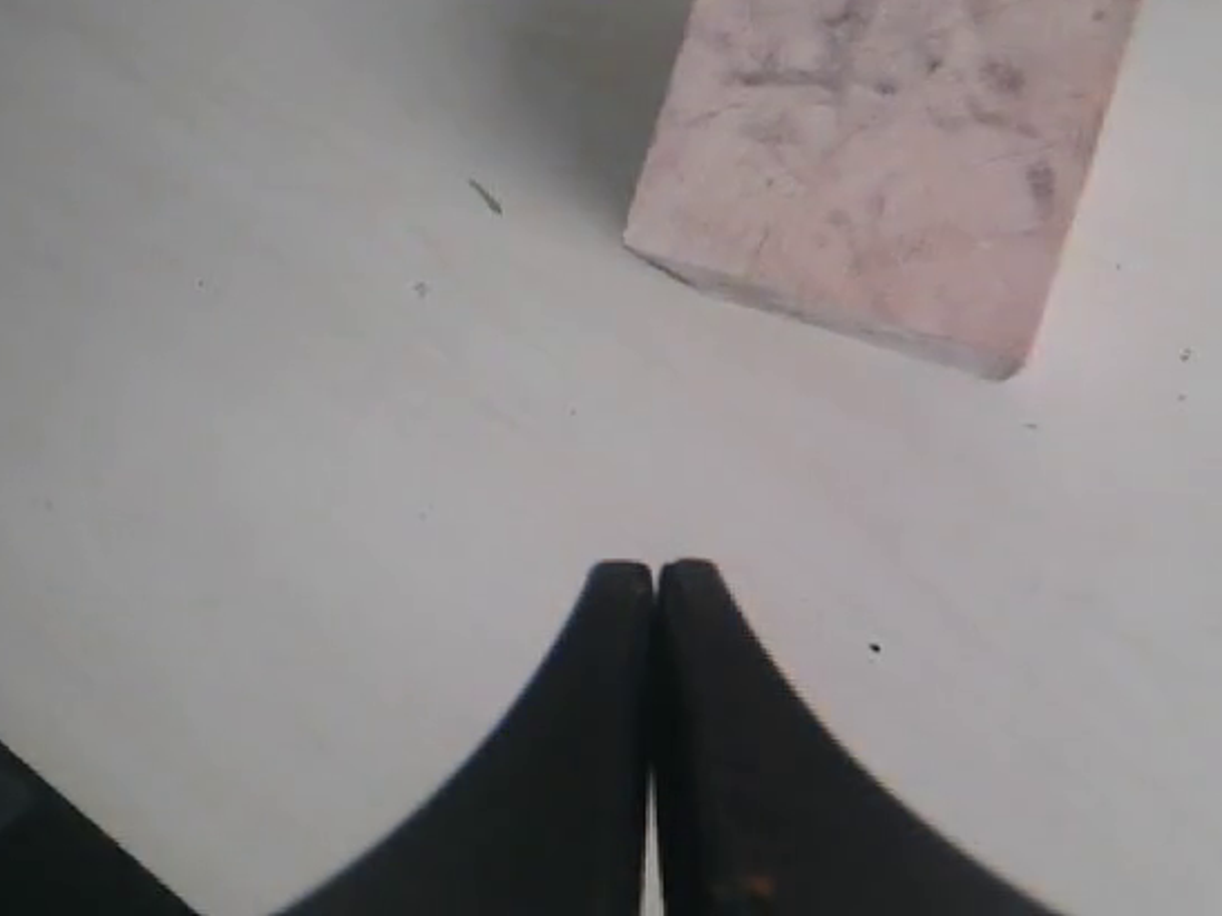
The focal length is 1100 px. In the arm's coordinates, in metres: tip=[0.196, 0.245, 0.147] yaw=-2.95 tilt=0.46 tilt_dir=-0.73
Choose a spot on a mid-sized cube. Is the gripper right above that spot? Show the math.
Mid-sized cube: at (867, 168)
Spot straight below the gripper: (823, 468)
Gap right in the image ≈ 0.016 m
Gap up in the image ≈ 0.064 m
Image right, in the arm's axes = (cos(yaw), sin(yaw)) = (cos(-2.95), sin(-2.95)) = (-0.982, -0.190)
Image up, in the arm's axes = (-sin(yaw), cos(yaw)) = (0.190, -0.982)
Move = gap right × image right + gap up × image up = 0.016 × (-0.982, -0.190) + 0.064 × (0.190, -0.982) = (-0.004, -0.066) m
Goal = tip + move = (0.196, 0.245) + (-0.004, -0.066) = (0.192, 0.179) m
Length of the move = √((-0.004)² + (-0.066)²) = 0.066 m
Lined up (within 0.02 m)? 0.066 ≥ 0.02, so no
